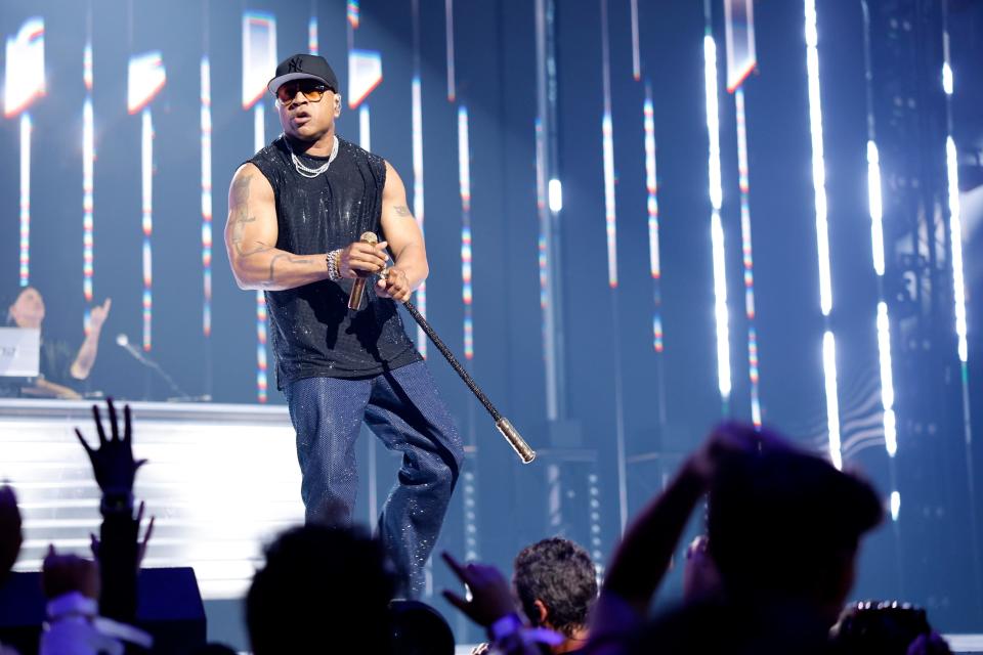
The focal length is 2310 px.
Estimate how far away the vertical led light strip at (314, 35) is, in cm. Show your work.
Edge pixels: (313, 15), (313, 55)
Physical size ≈ 28.3 cm
Size in the image = 55 - 15 = 40 px
Depth = focal length × physical size / size in the image = 2310 × 28.3 / 40 = 1634.3 cm
